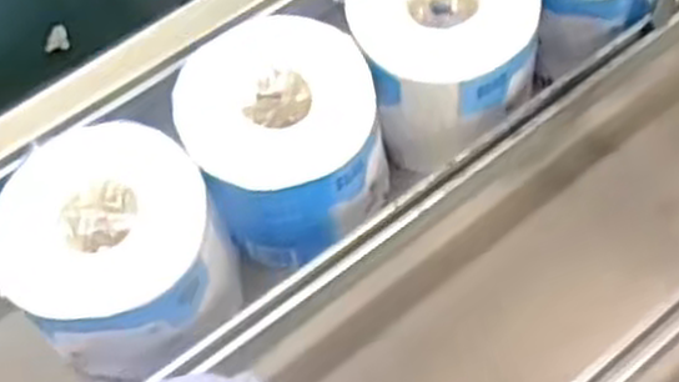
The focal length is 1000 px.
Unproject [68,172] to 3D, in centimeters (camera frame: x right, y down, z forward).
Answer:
(-14.4, -1.0, 54.2)

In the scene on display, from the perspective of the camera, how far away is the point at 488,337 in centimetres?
60.5

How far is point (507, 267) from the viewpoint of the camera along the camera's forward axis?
0.597 metres

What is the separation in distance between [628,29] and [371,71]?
0.553 ft

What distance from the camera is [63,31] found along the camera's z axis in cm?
199.5

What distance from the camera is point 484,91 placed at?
567 mm

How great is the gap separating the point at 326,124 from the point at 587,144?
200mm

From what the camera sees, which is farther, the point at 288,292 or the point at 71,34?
the point at 71,34

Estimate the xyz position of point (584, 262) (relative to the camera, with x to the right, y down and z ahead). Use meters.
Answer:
(0.146, 0.043, 0.588)

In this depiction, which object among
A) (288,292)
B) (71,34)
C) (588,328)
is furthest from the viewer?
(71,34)

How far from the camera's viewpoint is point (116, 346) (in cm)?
55.7

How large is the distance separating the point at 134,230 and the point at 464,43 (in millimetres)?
211

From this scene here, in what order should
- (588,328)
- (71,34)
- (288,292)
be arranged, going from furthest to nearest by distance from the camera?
1. (71,34)
2. (588,328)
3. (288,292)

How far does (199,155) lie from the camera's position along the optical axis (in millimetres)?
545

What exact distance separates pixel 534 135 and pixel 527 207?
0.067 m

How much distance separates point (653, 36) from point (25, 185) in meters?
0.373

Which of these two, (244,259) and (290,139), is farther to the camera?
(244,259)

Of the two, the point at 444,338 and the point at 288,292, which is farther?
the point at 444,338

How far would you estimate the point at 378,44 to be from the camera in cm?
57.4

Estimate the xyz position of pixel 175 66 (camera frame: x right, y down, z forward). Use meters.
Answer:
(-0.094, -0.071, 0.577)

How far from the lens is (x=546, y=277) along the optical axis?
595 mm

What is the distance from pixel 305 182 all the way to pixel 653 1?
0.240 meters

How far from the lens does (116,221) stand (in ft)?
1.713
